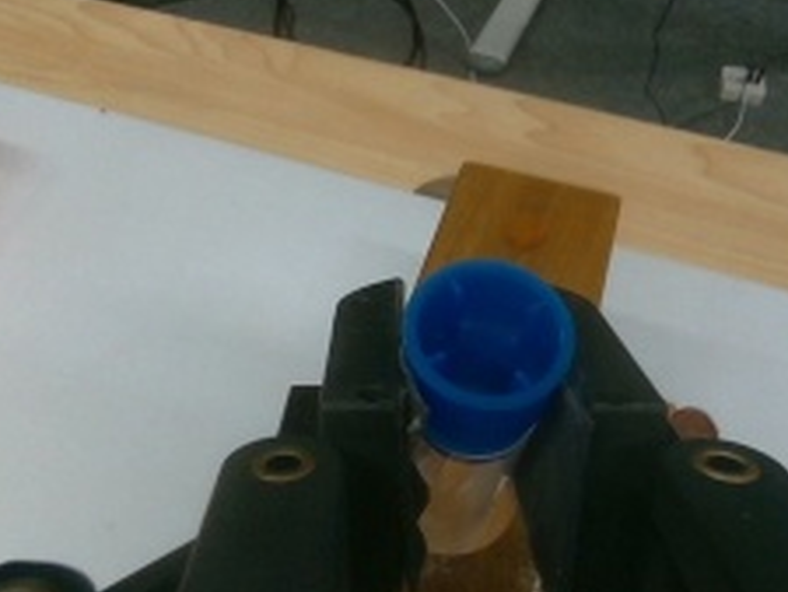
Report the depth value at the blue cap. Report lengths in m.

0.088m

Not the length, the width: how wide is the blue cap in m?

0.017m

